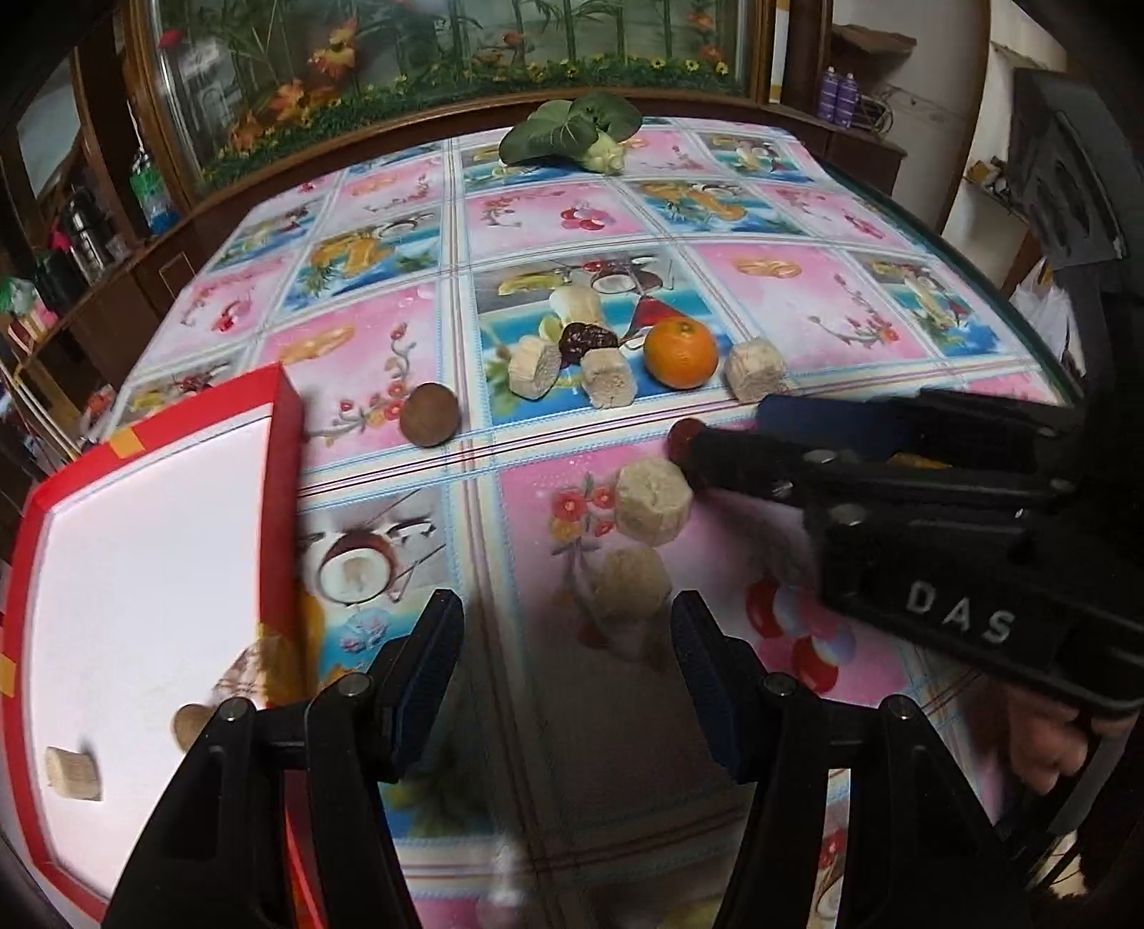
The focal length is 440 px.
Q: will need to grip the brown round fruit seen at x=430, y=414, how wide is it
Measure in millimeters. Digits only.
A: 25
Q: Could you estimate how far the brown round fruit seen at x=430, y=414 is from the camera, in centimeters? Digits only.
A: 16.2
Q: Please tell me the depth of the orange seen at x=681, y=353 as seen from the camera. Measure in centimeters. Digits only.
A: 16.8
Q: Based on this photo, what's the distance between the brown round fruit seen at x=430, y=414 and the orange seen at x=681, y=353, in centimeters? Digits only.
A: 10.2
